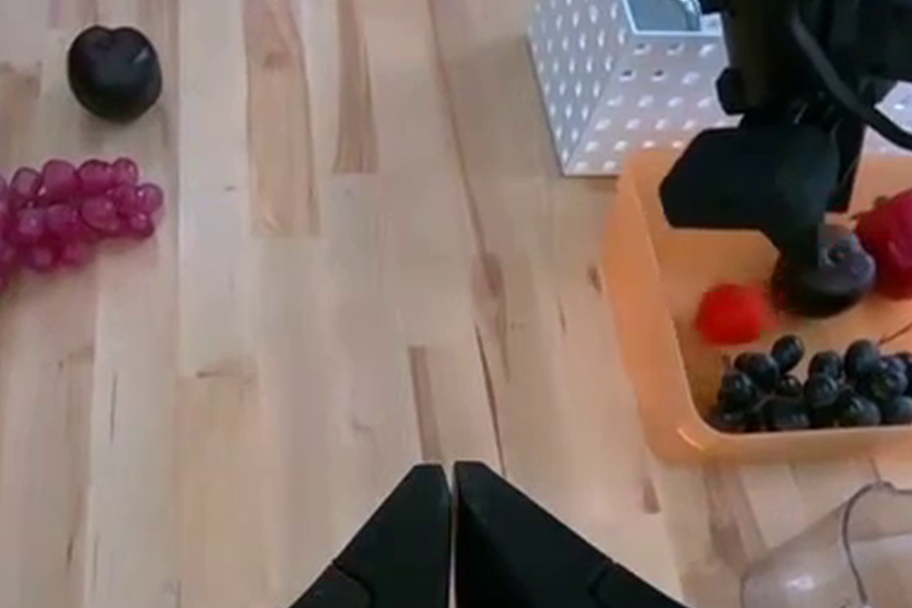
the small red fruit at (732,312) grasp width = 0.044 meters.
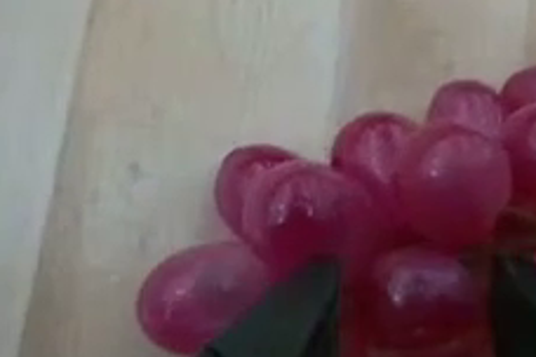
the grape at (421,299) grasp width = 0.016 meters.
